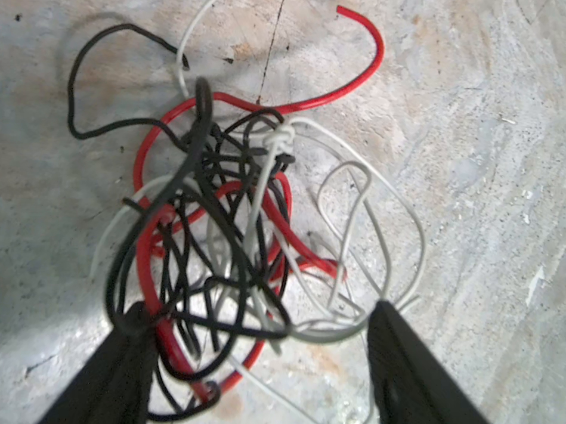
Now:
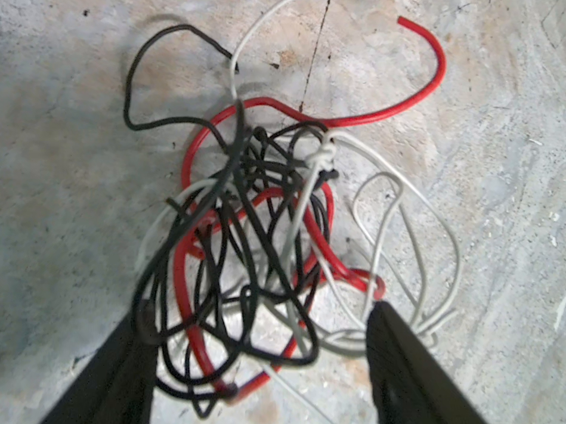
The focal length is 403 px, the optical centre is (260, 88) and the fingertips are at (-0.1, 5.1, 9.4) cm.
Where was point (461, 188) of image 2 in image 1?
[429, 173]
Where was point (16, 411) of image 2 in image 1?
out of view
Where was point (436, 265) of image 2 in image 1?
[404, 251]
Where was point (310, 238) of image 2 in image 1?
[272, 226]
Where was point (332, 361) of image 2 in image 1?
[297, 350]
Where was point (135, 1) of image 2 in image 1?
[72, 1]
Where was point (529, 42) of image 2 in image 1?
[503, 19]
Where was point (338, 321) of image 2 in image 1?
[302, 313]
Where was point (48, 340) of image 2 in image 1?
out of view
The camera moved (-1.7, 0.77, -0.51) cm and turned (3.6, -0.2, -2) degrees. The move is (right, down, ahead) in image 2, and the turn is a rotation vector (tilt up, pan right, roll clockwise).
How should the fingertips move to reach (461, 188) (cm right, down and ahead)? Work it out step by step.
Match in image 1: (429, 173)
Lens distortion: small
With the camera's turn undone = (429, 173) rotated by (-3.6, 0.2, 2) degrees = (430, 206)
Shift in x = 430 − 461 = -31 px
Pixels from centre = 430 − 260 = 170 px
Depth = (focal length × move right − pixels from centre × move ahead) / shift = (403 × (-1.7) − 170 × (-0.51)) / (-31) = (-685.1 − (-86.7)) / (-31) = -598.4 / (-31) = 19.3 cm
Right of the camera ≈ 9.7 cm
Down from the camera ≈ 4.5 cm
Offset = (right, down, depth) − fingertips = (9.7, 4.5, 19.3) − (-0.1, 5.1, 9.4) = (9.8, -0.6, 9.9) cm
Between the fingers? no
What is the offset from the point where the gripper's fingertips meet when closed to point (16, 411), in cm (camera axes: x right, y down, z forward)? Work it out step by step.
Match in image 1: out of view, so can't triangulate
Depth ≈ 11.6 cm
Right of the camera ≈ -7.0 cm
Down from the camera ≈ 8.7 cm
Offset = (right, down, depth) − fingertips = (-7.0, 8.7, 11.6) − (-0.1, 5.1, 9.4) = (-6.9, 3.6, 2.2) cm
Between the fingers? no
